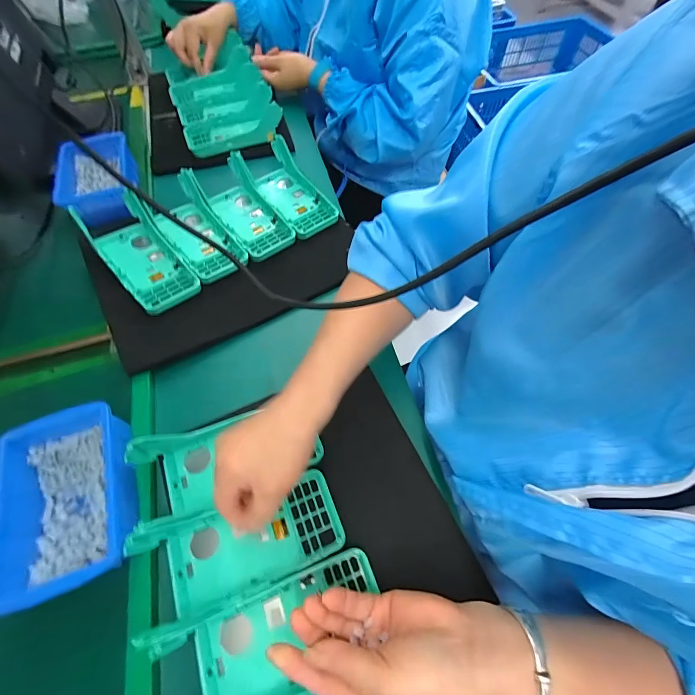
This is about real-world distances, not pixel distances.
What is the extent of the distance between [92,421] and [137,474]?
0.070 m

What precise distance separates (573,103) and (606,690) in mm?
363

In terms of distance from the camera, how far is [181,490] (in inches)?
13.40

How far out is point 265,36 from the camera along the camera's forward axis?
76.1cm

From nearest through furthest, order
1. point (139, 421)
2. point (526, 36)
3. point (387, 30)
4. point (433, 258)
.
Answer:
1. point (433, 258)
2. point (139, 421)
3. point (387, 30)
4. point (526, 36)

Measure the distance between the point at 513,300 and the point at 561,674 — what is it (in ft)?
0.800

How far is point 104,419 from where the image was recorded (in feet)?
1.110

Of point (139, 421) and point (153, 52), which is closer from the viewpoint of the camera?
point (139, 421)

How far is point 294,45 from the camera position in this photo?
2.583 ft

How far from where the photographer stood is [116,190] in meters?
0.478

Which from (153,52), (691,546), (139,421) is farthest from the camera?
(153,52)

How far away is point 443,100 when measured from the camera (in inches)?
24.68

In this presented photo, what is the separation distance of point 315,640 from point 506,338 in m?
0.259

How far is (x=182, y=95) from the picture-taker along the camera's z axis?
680 mm

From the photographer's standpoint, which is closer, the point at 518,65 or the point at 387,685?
the point at 387,685

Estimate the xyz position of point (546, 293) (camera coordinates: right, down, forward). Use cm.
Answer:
(13.1, -3.5, 22.6)

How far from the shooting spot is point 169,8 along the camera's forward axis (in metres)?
0.827

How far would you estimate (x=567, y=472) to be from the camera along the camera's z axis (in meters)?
0.202

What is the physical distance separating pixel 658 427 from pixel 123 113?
0.905 meters

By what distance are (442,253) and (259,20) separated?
31.40 inches

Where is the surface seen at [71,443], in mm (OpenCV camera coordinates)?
(-274, 96, 341)

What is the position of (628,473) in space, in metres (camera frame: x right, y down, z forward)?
(0.144, 0.065, 0.176)
